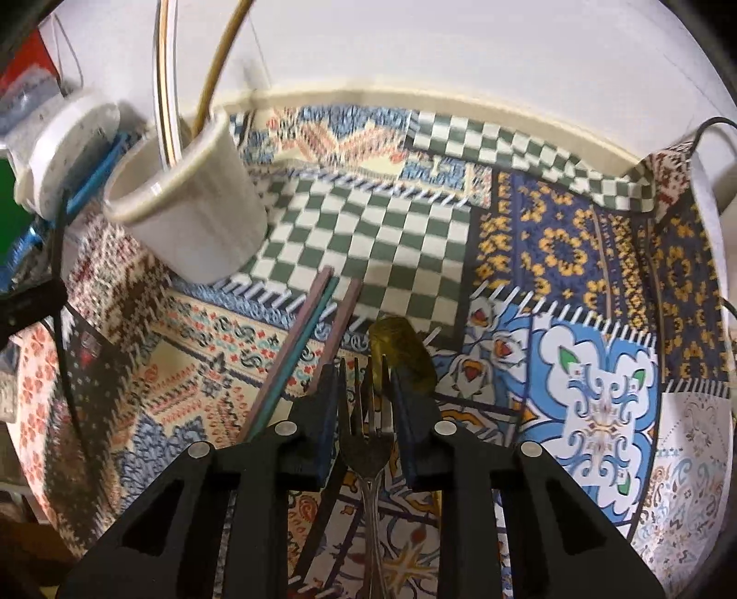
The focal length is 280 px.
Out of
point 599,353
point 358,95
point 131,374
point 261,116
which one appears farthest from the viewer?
point 261,116

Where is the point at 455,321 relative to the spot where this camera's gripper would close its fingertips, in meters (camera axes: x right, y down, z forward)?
(0.052, -0.027, 0.022)

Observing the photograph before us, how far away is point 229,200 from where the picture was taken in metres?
0.14

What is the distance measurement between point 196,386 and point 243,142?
9.67 inches

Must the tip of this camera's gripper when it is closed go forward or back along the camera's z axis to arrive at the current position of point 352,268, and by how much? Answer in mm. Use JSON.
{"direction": "forward", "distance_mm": 44}

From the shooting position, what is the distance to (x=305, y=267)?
177mm

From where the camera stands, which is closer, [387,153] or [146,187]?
[146,187]

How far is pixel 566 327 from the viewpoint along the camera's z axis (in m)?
0.14

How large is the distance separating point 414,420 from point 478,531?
0.04 m

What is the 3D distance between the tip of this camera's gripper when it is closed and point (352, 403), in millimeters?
21

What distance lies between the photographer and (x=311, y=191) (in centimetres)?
20.0

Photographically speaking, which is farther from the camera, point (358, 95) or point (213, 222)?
point (358, 95)

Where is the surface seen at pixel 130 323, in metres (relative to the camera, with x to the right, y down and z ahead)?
(-0.189, 0.016, 0.177)

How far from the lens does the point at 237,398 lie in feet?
0.49

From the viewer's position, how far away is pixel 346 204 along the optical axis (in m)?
0.19

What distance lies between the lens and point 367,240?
17.9cm

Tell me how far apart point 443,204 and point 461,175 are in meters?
0.04

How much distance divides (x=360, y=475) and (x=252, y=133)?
0.31 m

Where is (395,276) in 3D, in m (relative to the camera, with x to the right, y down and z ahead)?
(0.021, -0.016, 0.167)

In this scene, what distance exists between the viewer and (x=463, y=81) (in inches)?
7.13

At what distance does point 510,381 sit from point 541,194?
15.4cm

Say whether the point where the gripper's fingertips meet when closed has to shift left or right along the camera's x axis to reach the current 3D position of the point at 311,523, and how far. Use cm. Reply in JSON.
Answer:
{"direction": "left", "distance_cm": 2.7}

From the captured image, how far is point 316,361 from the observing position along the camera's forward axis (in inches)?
5.98

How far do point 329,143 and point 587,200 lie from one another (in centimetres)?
23.9

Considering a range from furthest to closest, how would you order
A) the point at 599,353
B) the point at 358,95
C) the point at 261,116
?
1. the point at 261,116
2. the point at 358,95
3. the point at 599,353

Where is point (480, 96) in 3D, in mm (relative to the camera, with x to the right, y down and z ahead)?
(107, -185, 187)

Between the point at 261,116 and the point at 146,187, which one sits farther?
the point at 261,116
